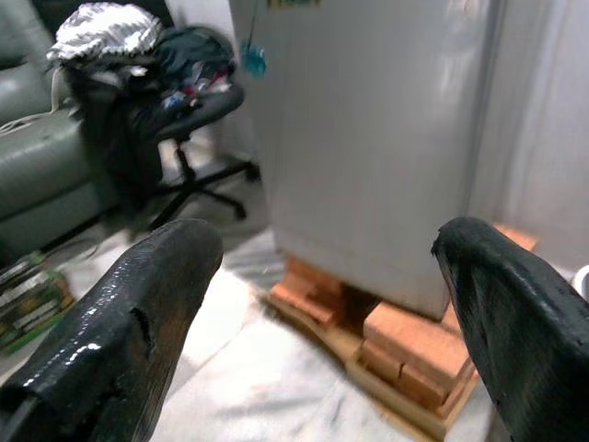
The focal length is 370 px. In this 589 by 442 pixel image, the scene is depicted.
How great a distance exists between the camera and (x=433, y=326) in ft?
2.42

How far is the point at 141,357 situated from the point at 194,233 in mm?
33

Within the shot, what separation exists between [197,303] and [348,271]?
749mm

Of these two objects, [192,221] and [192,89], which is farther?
[192,89]

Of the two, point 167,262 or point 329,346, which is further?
point 329,346

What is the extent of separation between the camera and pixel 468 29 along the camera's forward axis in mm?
443

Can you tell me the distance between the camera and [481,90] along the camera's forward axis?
471mm

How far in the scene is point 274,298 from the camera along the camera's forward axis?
40.02 inches

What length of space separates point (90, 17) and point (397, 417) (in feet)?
4.66

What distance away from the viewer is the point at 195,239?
0.09 metres

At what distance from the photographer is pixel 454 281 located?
0.09 meters

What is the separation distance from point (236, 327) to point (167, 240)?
3.267ft

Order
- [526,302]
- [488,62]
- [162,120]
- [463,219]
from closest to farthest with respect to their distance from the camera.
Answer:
[526,302] → [463,219] → [488,62] → [162,120]

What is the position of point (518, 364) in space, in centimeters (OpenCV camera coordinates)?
(4.1, 2.7, 6.7)

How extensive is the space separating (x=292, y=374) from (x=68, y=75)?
1074 mm

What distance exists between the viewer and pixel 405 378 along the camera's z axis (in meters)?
0.75

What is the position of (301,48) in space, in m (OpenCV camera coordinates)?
(0.010, -0.269, 0.588)

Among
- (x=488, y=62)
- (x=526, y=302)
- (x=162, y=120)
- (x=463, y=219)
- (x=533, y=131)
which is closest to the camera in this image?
(x=526, y=302)

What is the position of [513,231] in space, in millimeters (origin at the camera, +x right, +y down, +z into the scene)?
(550, 38, 923)

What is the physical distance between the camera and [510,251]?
2.94 inches

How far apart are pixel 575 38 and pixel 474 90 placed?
42.5 cm

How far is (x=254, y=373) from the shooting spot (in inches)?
35.54

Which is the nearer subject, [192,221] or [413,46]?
[192,221]
